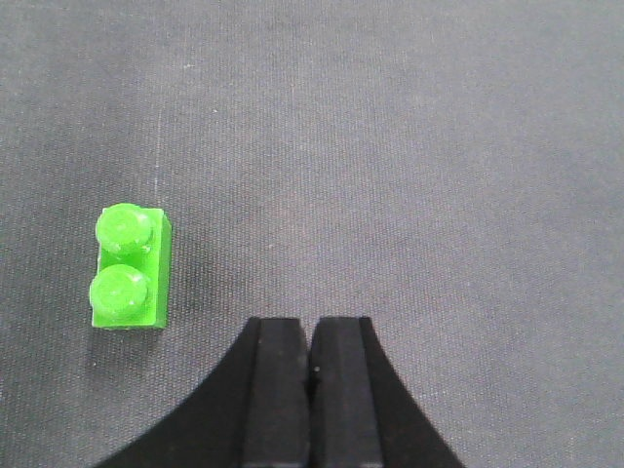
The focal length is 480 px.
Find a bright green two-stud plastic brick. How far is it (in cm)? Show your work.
Pixel: (133, 268)
Edges: (126, 327), (135, 205)
Size in pixels = sqrt((135 - 126)**2 + (327 - 205)**2) = 122 px
Actual size ~ 6.3 cm
Distance from the camera = focal length * actual size / size in pixels = 480 * 6.3 / 122 = 24.8 cm
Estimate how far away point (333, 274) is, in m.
0.30
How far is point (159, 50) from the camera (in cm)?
33.1
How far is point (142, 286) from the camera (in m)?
0.24
